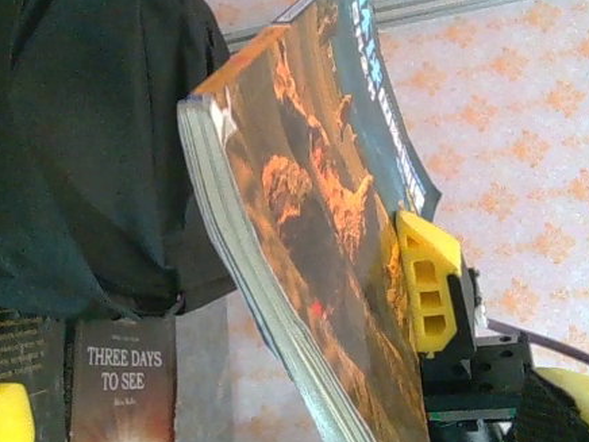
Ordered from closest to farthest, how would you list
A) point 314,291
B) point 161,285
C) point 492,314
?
point 314,291 → point 161,285 → point 492,314

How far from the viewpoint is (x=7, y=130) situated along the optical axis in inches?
8.29

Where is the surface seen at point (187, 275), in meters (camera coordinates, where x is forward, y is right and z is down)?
(0.417, -0.085, 0.042)

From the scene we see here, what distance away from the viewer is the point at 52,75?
0.26m

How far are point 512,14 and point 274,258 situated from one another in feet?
2.80

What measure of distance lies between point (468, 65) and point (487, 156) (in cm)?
15.1

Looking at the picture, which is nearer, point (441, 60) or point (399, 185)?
point (399, 185)

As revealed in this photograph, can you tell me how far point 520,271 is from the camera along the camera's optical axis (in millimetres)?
752

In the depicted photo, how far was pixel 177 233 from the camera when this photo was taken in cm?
39.9

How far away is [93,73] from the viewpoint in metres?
0.28

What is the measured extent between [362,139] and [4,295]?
8.22 inches

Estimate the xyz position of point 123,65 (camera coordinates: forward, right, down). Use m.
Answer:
(0.294, -0.097, -0.088)

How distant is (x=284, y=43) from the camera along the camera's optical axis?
15.5 cm

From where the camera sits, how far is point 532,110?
799mm

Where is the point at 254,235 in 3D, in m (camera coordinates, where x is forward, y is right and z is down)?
(0.123, -0.009, 0.003)

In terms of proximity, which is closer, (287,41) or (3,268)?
(287,41)

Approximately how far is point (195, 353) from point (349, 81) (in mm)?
486

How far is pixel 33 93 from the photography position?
0.26 metres

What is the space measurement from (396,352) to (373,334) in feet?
0.09

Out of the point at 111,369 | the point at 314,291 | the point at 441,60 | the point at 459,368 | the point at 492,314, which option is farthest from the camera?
the point at 441,60

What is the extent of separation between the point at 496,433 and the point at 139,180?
0.24 meters

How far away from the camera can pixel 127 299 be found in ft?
1.15

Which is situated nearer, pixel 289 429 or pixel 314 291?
pixel 314 291
